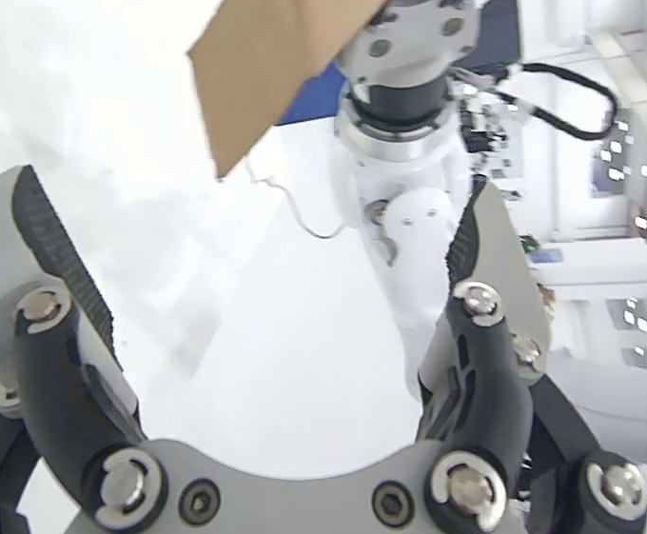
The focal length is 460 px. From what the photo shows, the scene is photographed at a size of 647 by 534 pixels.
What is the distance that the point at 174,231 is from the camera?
0.415 metres

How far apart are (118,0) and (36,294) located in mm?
366

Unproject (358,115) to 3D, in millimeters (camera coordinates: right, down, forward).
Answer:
(22, -94, 277)

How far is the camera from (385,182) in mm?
316

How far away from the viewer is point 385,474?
0.224 ft

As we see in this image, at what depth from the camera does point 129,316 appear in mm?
365

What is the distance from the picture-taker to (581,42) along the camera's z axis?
6434mm

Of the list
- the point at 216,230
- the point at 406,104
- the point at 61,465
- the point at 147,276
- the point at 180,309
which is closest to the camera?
the point at 61,465

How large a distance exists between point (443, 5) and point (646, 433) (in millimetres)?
422

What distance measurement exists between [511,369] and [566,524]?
0.024 meters

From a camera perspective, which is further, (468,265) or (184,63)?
(184,63)

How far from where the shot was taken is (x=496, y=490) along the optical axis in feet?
0.217

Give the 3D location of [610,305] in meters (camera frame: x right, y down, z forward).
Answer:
(3.894, 0.507, 6.480)

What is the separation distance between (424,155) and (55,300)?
0.253 meters

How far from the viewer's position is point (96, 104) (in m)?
0.326

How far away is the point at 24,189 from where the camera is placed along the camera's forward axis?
93 mm

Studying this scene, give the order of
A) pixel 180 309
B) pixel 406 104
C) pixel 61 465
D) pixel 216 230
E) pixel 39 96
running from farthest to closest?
pixel 216 230 → pixel 180 309 → pixel 39 96 → pixel 406 104 → pixel 61 465

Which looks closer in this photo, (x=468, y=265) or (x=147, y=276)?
(x=468, y=265)

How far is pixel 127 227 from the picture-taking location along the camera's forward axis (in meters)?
0.360

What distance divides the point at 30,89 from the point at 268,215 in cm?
34.0

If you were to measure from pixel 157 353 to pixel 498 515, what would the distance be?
372 millimetres

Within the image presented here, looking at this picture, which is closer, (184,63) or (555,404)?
(555,404)

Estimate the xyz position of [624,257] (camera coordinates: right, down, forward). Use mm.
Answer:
(4041, -129, 6299)
